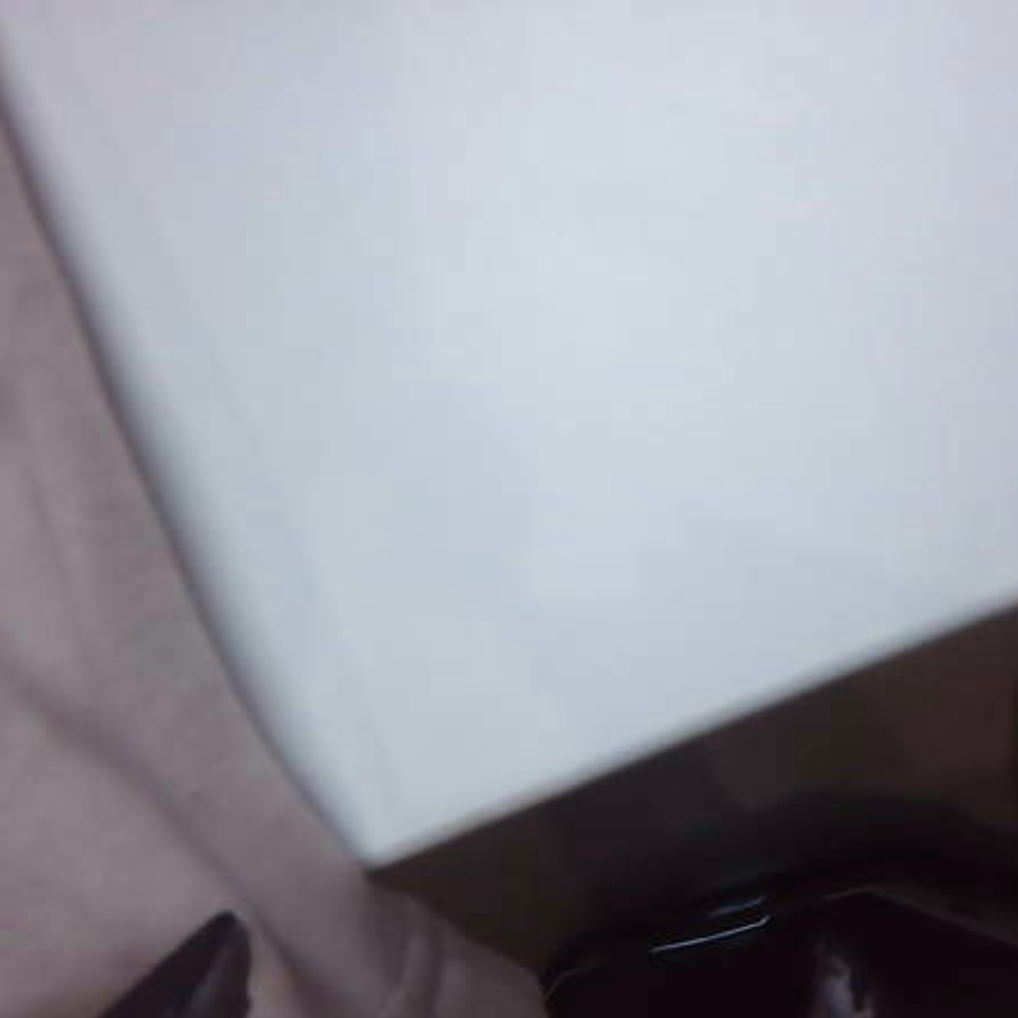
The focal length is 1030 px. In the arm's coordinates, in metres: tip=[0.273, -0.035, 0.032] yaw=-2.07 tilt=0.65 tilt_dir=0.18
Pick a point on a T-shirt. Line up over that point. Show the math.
T-shirt: at (418, 1005)
Where the gripper would land: (559, 924)
Gap right in the image: about -0.020 m
Gap up in the image: about -0.015 m
Image right, in the arm's axes = (cos(yaw), sin(yaw)) = (cos(-2.07), sin(-2.07)) = (-0.479, -0.878)
Image up, in the arm's axes = (-sin(yaw), cos(yaw)) = (0.878, -0.479)
Move = gap right * image right + gap up * image up = -0.020 * (-0.479, -0.878) + (-0.015) * (0.878, -0.479) = (-0.004, 0.025) m
New position = tip + move = (0.273, -0.035) + (-0.004, 0.025) = (0.269, -0.010) m
Distance to move = sqrt((-0.004)^2 + 0.025^2) = 0.025 m
Lined up before the move (within 0.02 m)? 0.025 >= 0.02, so no
